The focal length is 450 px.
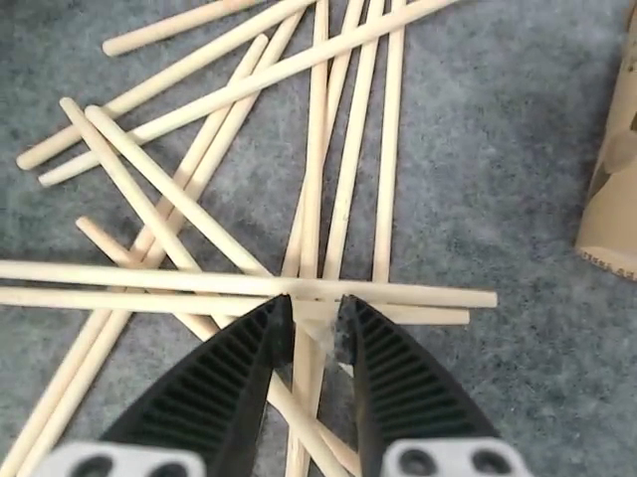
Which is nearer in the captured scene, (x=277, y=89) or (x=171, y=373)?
(x=171, y=373)

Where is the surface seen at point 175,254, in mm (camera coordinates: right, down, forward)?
(-52, 5, 153)

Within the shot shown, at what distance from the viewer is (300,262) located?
156mm

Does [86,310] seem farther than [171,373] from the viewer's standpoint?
Yes

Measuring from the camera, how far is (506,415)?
0.503 ft

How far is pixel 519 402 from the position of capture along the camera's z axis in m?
0.15

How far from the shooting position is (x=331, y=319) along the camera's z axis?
148 mm

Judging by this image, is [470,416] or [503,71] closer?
[470,416]

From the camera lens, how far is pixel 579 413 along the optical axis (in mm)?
153

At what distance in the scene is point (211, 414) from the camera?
0.09 metres

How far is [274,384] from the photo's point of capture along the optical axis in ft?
0.48

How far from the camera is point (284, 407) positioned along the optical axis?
0.474 ft

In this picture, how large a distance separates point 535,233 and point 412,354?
0.272ft

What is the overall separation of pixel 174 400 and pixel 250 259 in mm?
68

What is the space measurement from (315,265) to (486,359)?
6.8 centimetres

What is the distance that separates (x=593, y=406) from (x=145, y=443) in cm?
14.6

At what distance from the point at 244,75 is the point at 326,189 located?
5.2 centimetres

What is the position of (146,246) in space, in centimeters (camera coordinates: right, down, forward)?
(-6.3, 0.3, 15.7)

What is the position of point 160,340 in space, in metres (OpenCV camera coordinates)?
(-0.057, 0.035, 0.155)

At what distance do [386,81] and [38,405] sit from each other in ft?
0.54

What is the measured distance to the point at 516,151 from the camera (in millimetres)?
164
